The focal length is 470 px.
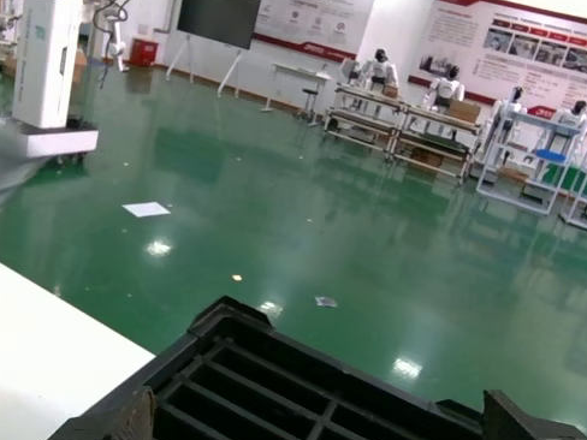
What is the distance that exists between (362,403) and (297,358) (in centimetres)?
8.3

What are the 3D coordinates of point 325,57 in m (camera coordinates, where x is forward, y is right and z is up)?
(7.465, 0.511, 2.619)

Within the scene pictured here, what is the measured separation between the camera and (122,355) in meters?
0.670

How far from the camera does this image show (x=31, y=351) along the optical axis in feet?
2.059

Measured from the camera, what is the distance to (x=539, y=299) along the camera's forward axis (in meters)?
3.340

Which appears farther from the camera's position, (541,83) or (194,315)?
(541,83)

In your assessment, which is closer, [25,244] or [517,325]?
[25,244]

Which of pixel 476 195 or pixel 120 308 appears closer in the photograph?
pixel 120 308

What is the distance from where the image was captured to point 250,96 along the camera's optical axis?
801.1 centimetres

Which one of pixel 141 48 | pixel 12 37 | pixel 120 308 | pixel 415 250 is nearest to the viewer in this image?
pixel 120 308

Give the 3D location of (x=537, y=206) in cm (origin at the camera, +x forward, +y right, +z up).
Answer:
(627.5, 324.5, 18.7)

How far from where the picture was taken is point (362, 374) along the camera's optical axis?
1.714ft

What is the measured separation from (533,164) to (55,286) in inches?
254.43

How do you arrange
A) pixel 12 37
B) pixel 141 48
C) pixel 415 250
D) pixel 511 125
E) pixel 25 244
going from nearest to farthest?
pixel 25 244 < pixel 415 250 < pixel 12 37 < pixel 511 125 < pixel 141 48

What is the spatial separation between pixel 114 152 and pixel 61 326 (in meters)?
3.469

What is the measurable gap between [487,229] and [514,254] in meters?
0.612

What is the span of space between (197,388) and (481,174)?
6.631m

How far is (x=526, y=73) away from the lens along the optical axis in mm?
6503

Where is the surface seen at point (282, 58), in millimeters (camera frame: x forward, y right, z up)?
(7697, -189, 2682)

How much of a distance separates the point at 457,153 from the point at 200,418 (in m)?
6.440

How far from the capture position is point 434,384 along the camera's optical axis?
2.068m

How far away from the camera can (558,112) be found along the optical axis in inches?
249.86

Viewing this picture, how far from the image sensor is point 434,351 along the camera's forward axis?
7.627 ft
